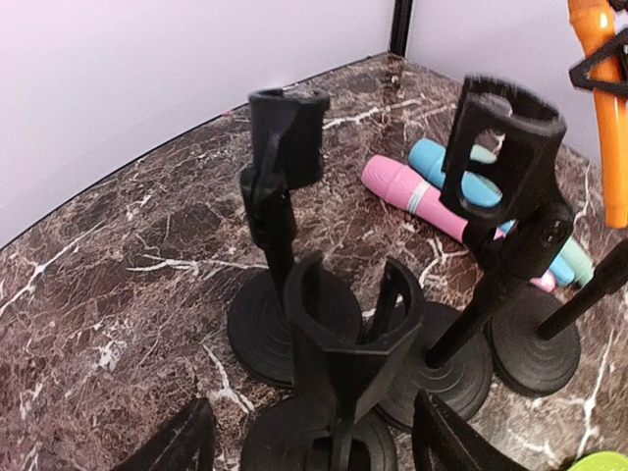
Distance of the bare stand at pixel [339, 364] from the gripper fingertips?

roughly 3.0 centimetres

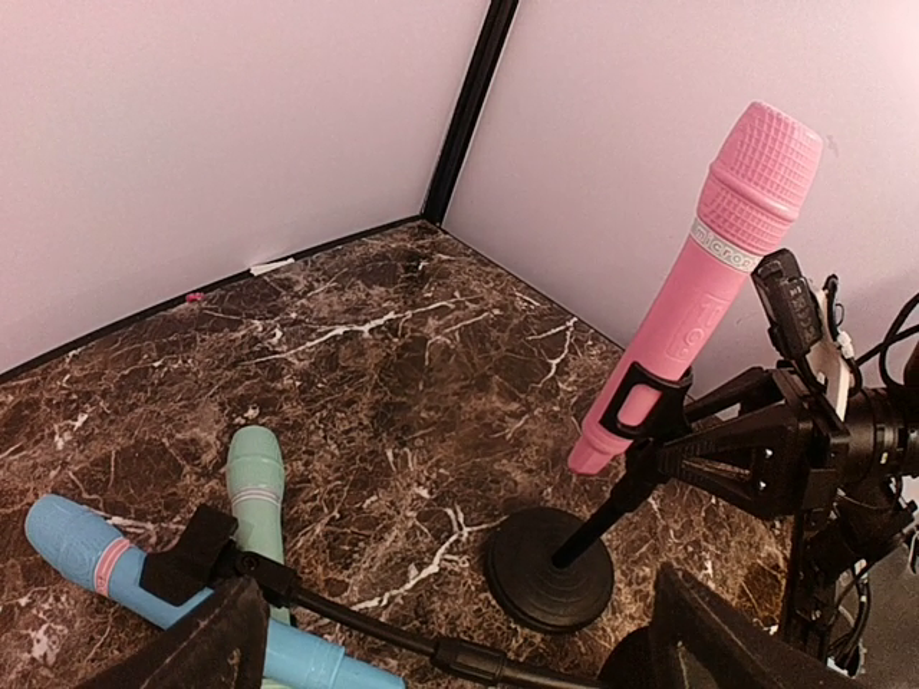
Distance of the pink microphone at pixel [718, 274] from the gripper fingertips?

roughly 18.3 centimetres

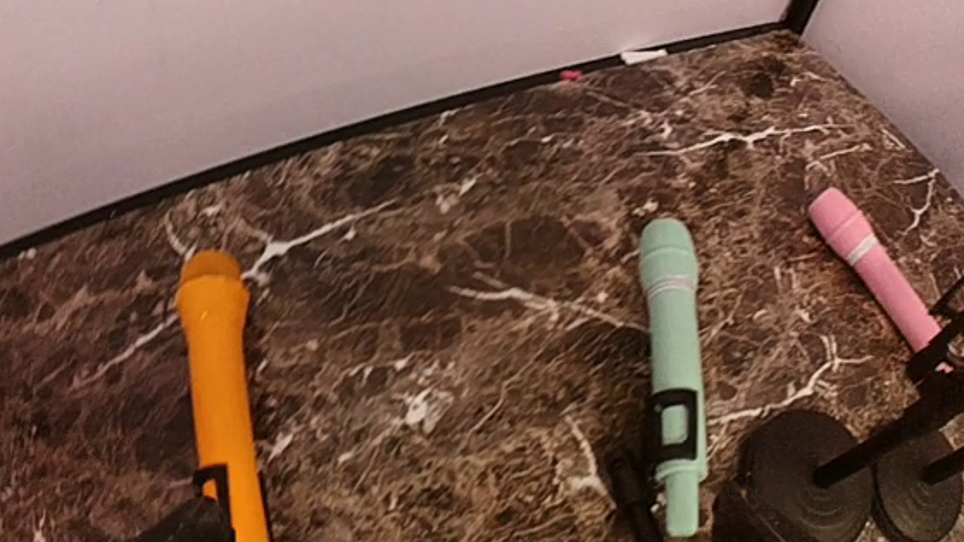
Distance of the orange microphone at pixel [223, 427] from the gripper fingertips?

roughly 25.0 centimetres

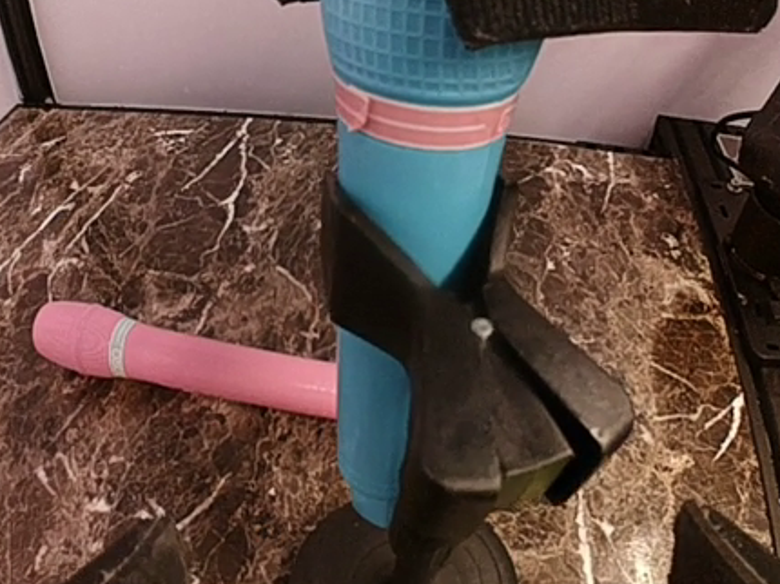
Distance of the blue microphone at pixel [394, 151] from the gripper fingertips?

roughly 7.1 centimetres

